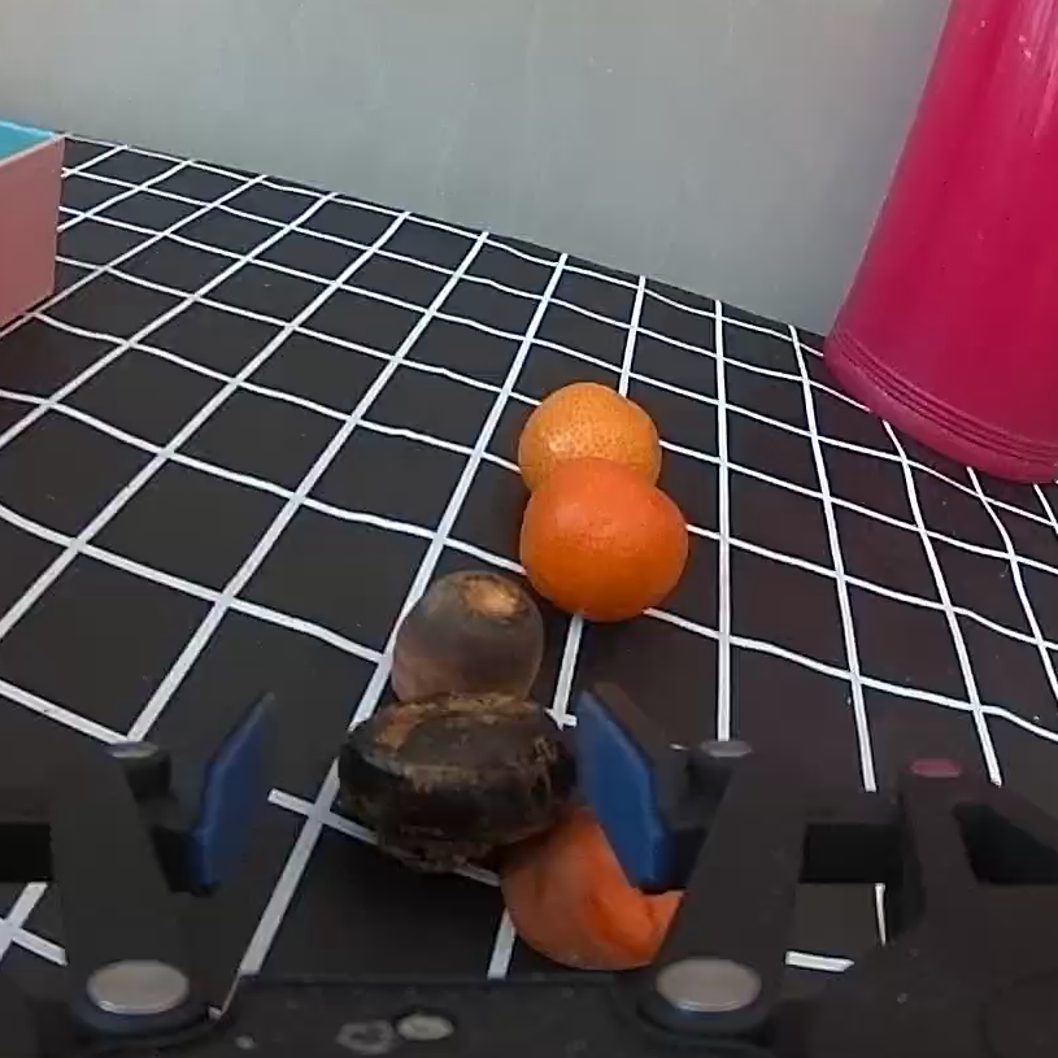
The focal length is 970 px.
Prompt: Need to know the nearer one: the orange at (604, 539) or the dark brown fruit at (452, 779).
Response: The dark brown fruit

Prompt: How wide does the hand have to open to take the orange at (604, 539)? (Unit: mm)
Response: 39 millimetres

